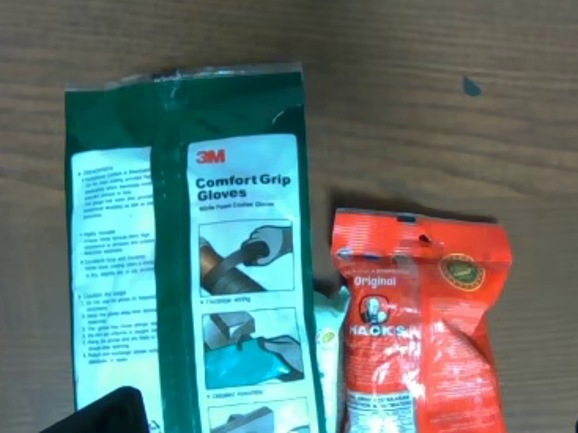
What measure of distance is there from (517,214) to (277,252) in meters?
0.171

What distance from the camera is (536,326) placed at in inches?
12.69

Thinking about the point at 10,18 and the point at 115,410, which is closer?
the point at 115,410

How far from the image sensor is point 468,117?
339mm

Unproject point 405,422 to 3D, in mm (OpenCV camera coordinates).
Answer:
(66, 117, 279)

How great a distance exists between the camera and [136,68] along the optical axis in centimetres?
32.7

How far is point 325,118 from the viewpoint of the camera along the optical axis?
0.331 metres

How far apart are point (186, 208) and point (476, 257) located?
0.173 meters

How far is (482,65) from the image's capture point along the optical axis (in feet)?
1.130

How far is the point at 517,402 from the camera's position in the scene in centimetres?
31.5

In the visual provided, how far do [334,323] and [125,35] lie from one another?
0.214 m

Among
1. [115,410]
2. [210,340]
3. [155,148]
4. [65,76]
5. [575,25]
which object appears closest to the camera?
[115,410]

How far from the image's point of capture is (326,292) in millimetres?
317

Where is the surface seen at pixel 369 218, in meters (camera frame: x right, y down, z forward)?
(0.048, 0.001, 0.302)

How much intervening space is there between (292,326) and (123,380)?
9.3 centimetres

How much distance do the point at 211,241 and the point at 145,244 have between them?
3.7 centimetres

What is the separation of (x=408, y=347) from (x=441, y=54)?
0.652 feet

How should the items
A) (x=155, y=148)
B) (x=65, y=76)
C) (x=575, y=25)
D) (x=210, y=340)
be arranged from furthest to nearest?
(x=575, y=25)
(x=65, y=76)
(x=155, y=148)
(x=210, y=340)

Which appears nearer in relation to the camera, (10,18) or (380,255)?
(380,255)

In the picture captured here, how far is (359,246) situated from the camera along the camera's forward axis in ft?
0.990

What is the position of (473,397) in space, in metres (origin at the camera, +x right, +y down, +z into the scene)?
(0.108, 0.107, 0.285)

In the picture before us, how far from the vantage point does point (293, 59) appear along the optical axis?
1.099ft

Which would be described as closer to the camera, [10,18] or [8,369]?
[8,369]
